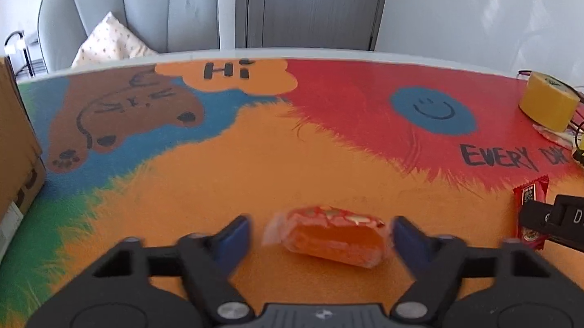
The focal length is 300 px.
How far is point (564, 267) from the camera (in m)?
0.157
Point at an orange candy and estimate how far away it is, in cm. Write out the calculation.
Location: (327, 232)
Opposite edges: (330, 259), (341, 209)
Size in pixels = √((341 − 330)² + (259 − 209)²) = 51 px
Real size ≈ 2.5 cm
Depth = focal length × real size / size in pixels = 300 × 2.5 / 51 = 14.7 cm
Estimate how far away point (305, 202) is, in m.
0.185
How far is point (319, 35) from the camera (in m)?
1.770
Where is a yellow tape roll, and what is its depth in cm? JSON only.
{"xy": [550, 103], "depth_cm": 29.5}
